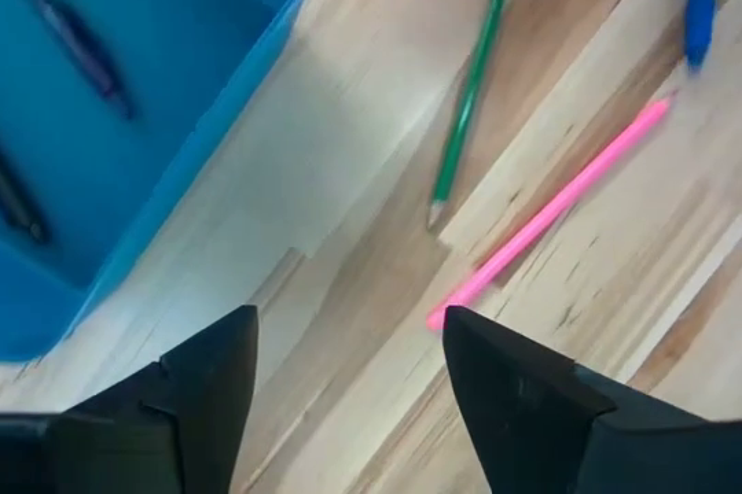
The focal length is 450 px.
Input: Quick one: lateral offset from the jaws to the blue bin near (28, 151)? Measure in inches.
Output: Left: 5.8 in.
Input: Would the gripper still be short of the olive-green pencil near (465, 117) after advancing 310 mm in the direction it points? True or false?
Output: False.
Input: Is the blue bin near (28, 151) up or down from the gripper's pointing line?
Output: Up.
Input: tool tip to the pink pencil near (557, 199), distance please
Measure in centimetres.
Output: 16.7 cm.
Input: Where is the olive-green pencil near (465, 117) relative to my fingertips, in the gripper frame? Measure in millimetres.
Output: Right: 61 mm / up: 43 mm / forward: 132 mm.
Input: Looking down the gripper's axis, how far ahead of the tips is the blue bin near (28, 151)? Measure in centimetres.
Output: 11.2 cm.
